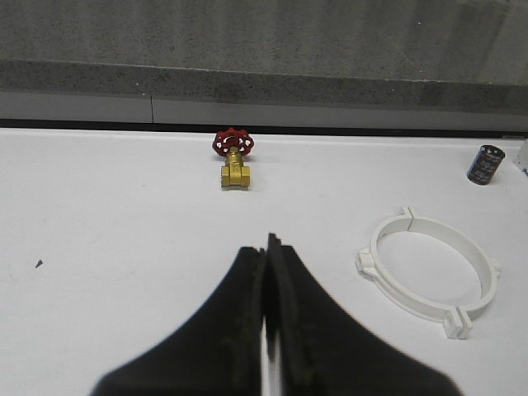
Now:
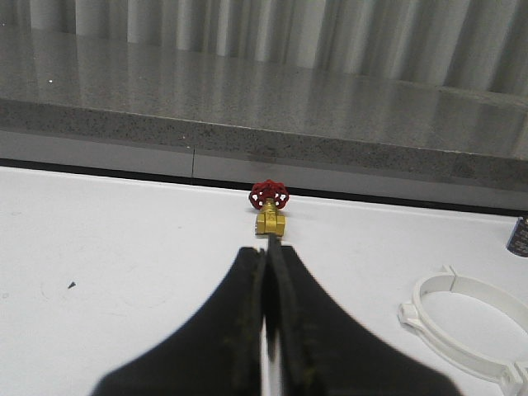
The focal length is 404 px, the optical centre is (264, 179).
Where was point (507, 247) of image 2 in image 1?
[468, 176]
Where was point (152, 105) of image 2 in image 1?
[97, 46]
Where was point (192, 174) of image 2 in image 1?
[151, 119]
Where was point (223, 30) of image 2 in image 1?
out of view
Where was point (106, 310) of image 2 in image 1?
[76, 288]
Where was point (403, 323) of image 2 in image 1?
[360, 271]
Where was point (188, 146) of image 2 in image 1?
[143, 93]
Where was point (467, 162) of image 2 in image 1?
[435, 90]
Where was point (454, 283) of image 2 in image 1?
[411, 224]
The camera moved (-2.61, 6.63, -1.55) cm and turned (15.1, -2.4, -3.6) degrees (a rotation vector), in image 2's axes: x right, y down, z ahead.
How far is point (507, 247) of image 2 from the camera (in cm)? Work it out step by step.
Match in image 1: (468, 176)
Lens distortion: small
With the camera's turn undone = (468, 176) rotated by (-15.1, 2.4, 3.6) degrees = (494, 300)
Shift in y = 300 - 247 = 53 px
Pixels from centre = 300 - 179 = 121 px
Depth = (focal length * move down - pixels from centre * move ahead) / shift = (404 * 6.63 - 121 * (-1.55)) / 53 = (2678.52 - (-187.55)) / 53 = 2866.07 / 53 = 54.1 cm
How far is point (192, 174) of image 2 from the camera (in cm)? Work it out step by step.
Match in image 1: (151, 119)
Lens distortion: small
With the camera's turn undone = (151, 119) rotated by (-15.1, 2.4, 3.6) degrees = (170, 220)
Shift in y = 220 - 174 = 46 px
Pixels from centre = 220 - 179 = 41 px
Depth = (focal length * move down - pixels from centre * move ahead) / shift = (404 * 6.63 - 41 * (-1.55)) / 46 = (2678.52 - (-63.55)) / 46 = 2742.07 / 46 = 59.6 cm
